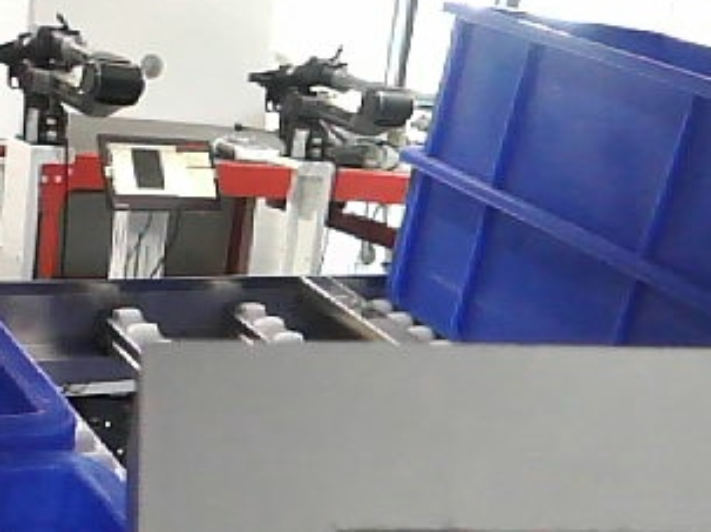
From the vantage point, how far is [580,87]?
3.628ft

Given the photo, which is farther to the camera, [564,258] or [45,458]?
[564,258]

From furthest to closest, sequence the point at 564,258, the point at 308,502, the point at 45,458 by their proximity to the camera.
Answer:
the point at 564,258 > the point at 45,458 > the point at 308,502

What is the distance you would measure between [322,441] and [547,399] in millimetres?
24

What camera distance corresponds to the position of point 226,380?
109mm

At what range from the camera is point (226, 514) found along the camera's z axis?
0.10 m

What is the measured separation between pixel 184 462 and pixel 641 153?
980 mm

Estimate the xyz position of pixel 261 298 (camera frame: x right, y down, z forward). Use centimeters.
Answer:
(-9.8, 3.5, 122.5)

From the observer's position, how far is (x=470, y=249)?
4.007ft

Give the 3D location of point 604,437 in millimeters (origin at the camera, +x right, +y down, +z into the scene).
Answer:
(25, 17, 117)

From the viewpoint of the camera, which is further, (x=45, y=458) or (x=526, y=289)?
(x=526, y=289)

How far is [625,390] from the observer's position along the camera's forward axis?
12.0 cm

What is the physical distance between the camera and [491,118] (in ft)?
3.96

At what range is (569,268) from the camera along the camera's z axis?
110.7 cm

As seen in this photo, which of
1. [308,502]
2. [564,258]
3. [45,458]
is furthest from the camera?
[564,258]

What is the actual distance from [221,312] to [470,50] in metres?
0.38

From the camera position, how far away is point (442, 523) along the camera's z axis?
10.9 cm

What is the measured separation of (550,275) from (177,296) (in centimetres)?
36.3

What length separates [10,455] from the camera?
0.47 m

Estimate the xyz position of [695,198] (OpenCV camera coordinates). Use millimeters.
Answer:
(277, -54, 994)

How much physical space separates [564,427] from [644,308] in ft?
3.09

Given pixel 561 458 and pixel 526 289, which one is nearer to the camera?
pixel 561 458
